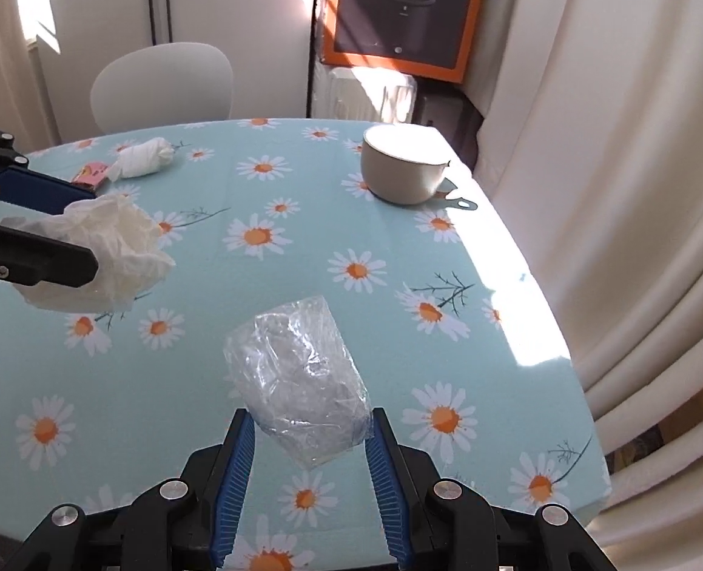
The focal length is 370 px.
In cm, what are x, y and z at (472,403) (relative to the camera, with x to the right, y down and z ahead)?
(9.6, 8.8, 27.0)

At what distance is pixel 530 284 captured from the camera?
374 mm

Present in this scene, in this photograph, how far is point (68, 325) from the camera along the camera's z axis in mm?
258

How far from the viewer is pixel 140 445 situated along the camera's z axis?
207 millimetres

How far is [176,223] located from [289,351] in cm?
31.2

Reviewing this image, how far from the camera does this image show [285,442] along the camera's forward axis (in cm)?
10.4

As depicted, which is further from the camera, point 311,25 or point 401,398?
point 311,25

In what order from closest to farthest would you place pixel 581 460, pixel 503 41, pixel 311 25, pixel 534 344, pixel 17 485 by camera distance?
pixel 17 485, pixel 581 460, pixel 534 344, pixel 503 41, pixel 311 25

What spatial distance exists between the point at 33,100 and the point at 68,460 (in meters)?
1.426

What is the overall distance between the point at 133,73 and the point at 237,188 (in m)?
0.702

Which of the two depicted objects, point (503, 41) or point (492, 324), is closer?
point (492, 324)

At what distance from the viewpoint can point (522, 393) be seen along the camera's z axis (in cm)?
28.2

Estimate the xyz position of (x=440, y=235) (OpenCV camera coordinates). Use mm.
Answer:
(97, -55, 400)

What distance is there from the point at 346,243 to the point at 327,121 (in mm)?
307

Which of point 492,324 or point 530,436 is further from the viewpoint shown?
point 492,324

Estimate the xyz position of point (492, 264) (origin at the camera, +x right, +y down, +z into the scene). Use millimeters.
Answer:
(152, -25, 383)

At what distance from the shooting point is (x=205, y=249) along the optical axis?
0.338 metres

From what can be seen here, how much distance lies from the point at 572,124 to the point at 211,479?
85.8cm

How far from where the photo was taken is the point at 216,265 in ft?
1.072

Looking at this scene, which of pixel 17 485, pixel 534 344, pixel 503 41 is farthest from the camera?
pixel 503 41

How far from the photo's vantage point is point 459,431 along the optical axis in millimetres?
252

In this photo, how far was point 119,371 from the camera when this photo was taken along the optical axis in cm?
24.0

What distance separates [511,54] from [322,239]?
87.9 cm
